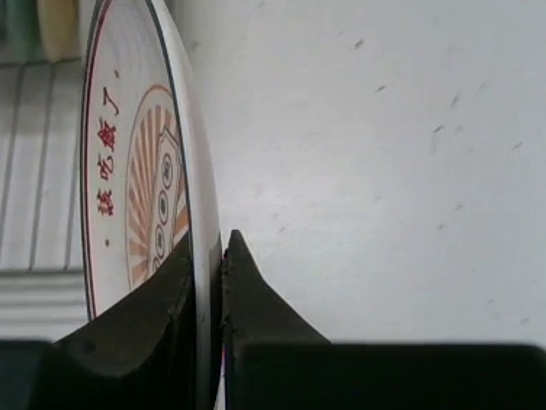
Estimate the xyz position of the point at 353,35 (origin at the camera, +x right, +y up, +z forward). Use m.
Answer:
(0.071, 0.150, 0.502)

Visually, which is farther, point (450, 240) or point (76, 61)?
point (76, 61)

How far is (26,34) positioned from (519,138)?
398mm

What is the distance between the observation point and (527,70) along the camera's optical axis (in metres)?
0.479

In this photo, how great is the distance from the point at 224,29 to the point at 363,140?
16.6cm

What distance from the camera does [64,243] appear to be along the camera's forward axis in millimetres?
465

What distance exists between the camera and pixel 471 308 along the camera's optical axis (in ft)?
1.398

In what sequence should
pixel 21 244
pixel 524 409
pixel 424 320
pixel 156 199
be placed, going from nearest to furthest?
pixel 524 409, pixel 156 199, pixel 424 320, pixel 21 244

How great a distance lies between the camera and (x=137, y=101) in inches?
8.05

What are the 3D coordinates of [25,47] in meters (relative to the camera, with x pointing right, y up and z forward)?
(-0.201, 0.127, 0.443)

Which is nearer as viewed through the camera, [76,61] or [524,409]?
[524,409]

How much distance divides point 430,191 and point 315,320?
0.444 ft

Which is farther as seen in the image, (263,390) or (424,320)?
(424,320)

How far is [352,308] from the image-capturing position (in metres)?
0.432

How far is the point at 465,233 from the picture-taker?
44.3 cm

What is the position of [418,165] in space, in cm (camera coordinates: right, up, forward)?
(11.6, 3.2, 46.2)

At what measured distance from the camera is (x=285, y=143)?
476 millimetres

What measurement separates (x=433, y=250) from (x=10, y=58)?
379mm

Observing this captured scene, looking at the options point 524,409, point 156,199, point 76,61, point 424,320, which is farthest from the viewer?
point 76,61

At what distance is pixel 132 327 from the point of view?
0.276 feet

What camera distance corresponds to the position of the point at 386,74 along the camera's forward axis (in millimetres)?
488

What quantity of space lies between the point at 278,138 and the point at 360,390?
0.450 metres
